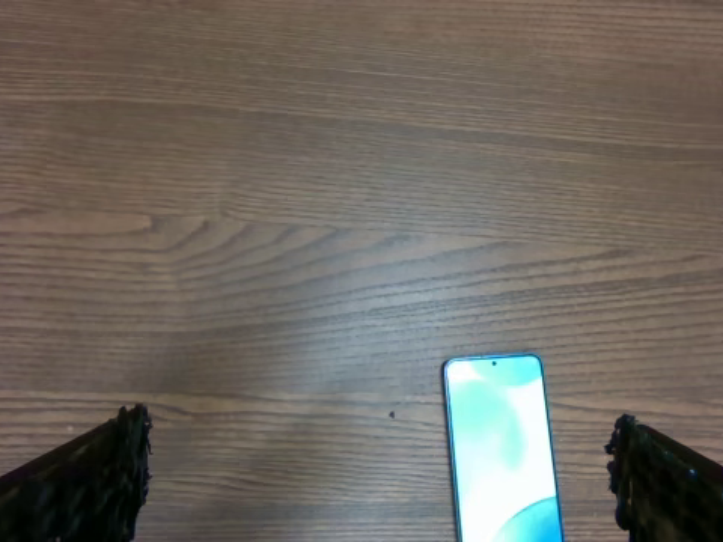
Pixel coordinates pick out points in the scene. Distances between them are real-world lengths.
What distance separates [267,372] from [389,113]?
22.1cm

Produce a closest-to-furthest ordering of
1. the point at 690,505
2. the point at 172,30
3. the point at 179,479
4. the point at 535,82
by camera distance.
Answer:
the point at 690,505, the point at 179,479, the point at 172,30, the point at 535,82

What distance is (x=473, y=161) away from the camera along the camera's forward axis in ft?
1.288

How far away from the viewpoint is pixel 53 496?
2.87 inches

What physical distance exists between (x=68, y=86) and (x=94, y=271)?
0.143 m

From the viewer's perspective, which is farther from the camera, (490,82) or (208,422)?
(490,82)

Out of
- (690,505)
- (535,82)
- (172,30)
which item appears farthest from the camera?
(535,82)

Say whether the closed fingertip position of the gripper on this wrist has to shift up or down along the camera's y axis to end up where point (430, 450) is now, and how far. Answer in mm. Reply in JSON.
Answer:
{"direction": "down", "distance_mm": 93}

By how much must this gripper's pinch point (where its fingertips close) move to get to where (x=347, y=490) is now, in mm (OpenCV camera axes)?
(-13, 114, 236)

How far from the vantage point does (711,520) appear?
0.224 feet

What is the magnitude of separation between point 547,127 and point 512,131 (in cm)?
3.2

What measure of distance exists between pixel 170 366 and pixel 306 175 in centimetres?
16.7

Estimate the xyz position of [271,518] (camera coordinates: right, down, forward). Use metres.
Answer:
(-0.059, 0.163, 0.323)

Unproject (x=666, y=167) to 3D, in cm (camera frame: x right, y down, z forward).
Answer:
(26.6, -9.0, 41.2)

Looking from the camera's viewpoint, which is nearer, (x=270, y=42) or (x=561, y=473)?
(x=561, y=473)

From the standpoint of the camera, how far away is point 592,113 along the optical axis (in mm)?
415

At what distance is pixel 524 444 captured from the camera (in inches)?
13.45

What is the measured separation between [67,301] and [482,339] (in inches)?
11.48

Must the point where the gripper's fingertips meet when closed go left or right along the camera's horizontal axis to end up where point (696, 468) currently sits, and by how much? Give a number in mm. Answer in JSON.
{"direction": "right", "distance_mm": 48}

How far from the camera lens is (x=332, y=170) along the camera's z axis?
0.378m

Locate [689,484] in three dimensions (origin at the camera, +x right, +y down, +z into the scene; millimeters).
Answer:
(51, 33, 73)

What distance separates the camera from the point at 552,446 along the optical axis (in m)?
0.345

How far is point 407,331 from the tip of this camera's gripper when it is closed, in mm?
265

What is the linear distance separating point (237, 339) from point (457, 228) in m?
0.183

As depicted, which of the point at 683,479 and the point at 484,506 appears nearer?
the point at 683,479

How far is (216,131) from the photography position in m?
0.374

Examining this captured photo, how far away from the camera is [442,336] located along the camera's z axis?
36.0cm
